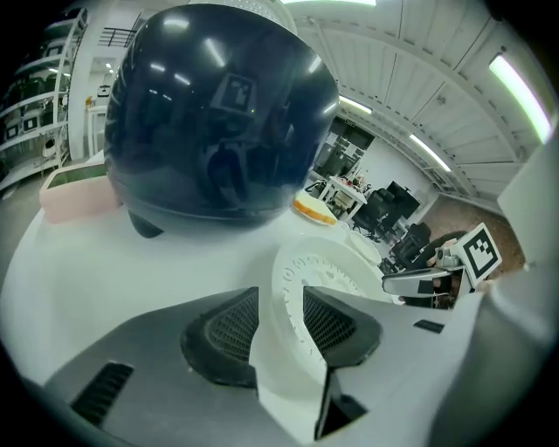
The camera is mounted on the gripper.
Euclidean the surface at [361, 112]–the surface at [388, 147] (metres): 1.56
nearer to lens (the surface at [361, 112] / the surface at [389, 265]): surface at [389, 265]
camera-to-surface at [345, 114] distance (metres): 3.30
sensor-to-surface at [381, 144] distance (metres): 3.42
